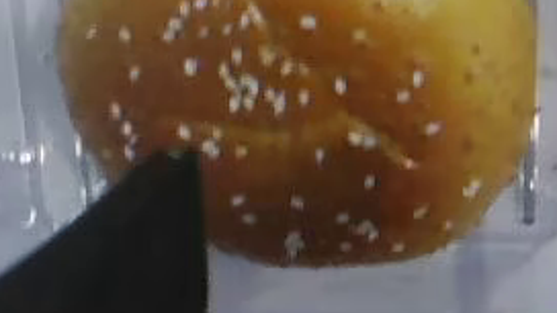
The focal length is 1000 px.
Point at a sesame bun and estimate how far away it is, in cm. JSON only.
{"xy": [291, 15], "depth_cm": 17.0}
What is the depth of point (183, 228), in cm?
11.1
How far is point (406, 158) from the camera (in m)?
0.182
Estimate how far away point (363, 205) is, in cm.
18.7
